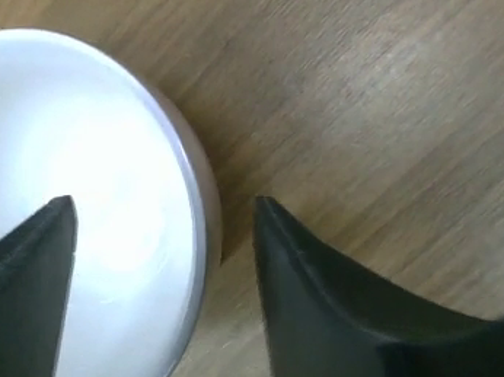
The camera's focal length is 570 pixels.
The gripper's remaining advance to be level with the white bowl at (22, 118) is 2.0 inches.
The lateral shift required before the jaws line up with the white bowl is 2.0 inches to the left.
